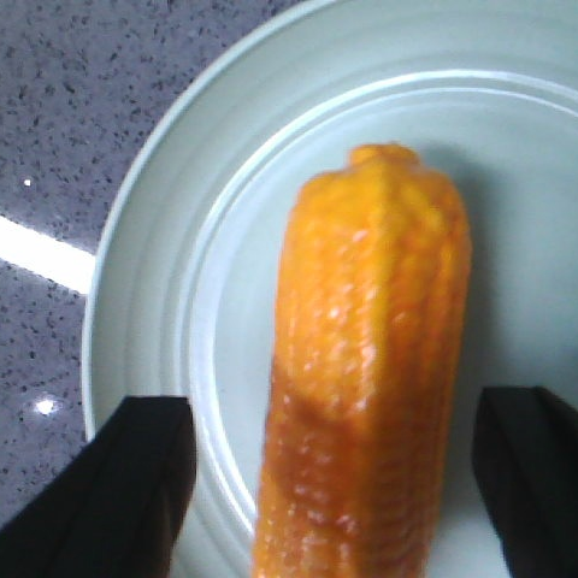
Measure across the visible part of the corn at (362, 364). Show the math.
Real size ≈ 4.2 cm
Edges: (274, 355), (453, 374)
Size in pixels = √((453 − 274)² + (374 − 355)²) = 180 px
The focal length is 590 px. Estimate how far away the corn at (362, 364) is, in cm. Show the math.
Depth = focal length × real size / size in pixels = 590 × 4.2 / 180 = 13.8 cm
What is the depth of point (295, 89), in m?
0.171
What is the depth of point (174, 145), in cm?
17.3
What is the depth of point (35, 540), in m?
0.073
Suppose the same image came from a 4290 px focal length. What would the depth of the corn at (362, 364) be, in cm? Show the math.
Depth = focal length × real size / size in pixels = 4290 × 4.2 / 180 = 100.1 cm
